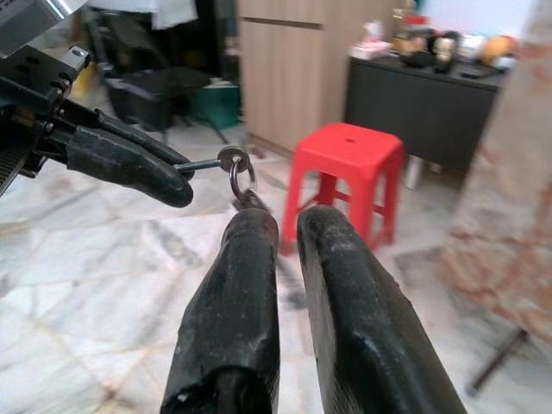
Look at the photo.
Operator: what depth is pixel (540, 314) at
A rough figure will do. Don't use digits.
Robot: seventy-two centimetres
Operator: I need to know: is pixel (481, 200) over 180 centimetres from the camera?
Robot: no
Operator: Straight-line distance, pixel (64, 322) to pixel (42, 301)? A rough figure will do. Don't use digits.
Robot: fourteen centimetres
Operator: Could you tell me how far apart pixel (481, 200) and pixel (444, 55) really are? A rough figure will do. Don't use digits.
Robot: seventy-eight centimetres
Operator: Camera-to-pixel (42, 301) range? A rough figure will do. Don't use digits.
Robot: one hundred thirteen centimetres
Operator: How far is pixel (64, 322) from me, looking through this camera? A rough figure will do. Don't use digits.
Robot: one hundred six centimetres
